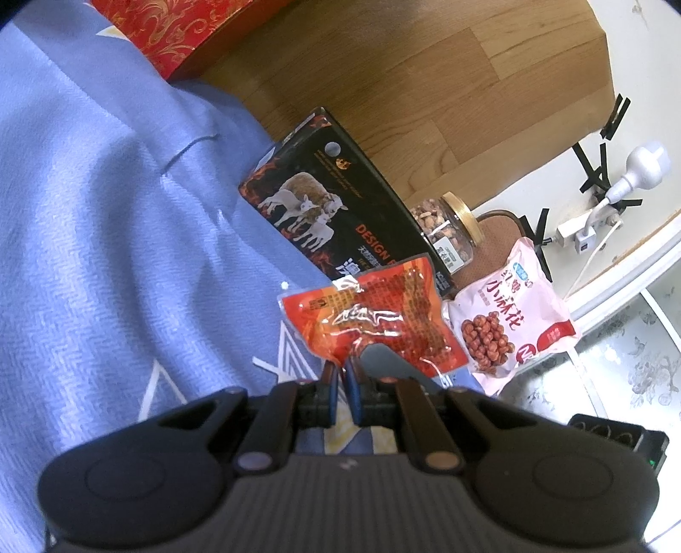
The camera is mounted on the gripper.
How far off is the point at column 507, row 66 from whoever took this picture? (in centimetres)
30.8 centimetres.
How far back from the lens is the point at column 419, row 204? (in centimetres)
44.8 centimetres.
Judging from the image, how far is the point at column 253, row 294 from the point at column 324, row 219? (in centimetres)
9.5 centimetres.
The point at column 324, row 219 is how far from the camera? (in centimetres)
23.6 centimetres.
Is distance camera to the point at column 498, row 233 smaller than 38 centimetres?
Nope.
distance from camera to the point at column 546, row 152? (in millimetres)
409 millimetres.
